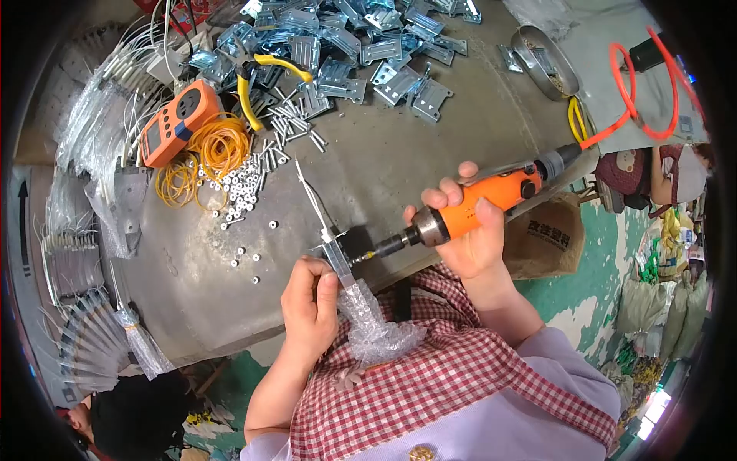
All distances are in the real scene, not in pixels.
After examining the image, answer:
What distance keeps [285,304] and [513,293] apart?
269mm

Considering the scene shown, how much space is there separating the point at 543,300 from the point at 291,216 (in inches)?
62.57

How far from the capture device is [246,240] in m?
0.27

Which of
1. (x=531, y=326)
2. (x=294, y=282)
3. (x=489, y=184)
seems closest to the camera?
(x=489, y=184)

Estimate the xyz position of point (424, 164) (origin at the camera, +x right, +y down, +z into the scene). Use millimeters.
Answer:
(75, -82, 276)

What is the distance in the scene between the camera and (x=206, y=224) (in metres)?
0.27

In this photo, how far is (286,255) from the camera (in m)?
0.28

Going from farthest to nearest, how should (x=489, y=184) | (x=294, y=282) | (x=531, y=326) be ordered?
(x=531, y=326) > (x=294, y=282) > (x=489, y=184)

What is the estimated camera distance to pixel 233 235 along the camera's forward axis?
27.3 cm

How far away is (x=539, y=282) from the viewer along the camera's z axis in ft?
3.55

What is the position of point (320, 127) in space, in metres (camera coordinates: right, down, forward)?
(-0.053, -0.127, 0.269)

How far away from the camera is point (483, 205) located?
0.580ft

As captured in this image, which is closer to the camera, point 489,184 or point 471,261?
point 489,184

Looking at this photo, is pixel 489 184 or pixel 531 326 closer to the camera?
pixel 489 184

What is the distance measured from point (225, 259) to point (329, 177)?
6.95 inches

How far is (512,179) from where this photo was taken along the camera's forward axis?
0.612 feet

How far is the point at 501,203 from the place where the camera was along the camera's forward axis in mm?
190

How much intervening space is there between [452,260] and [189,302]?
36.6 cm

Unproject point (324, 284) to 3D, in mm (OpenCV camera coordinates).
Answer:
(-38, 52, 219)

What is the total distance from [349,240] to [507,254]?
2.897 ft

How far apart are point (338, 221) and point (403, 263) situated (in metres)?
0.09

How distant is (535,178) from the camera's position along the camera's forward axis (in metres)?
0.18
